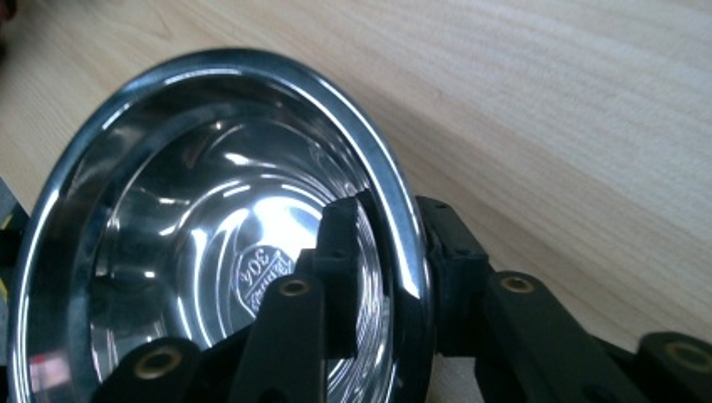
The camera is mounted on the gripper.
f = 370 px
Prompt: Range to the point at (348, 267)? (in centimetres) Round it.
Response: 7 centimetres

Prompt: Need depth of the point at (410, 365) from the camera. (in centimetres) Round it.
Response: 7 centimetres

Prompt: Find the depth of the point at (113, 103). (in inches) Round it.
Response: 4 inches

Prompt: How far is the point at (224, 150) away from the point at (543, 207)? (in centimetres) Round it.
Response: 10 centimetres

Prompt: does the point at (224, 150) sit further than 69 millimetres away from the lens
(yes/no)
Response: Yes

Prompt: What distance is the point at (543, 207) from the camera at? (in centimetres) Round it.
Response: 11 centimetres

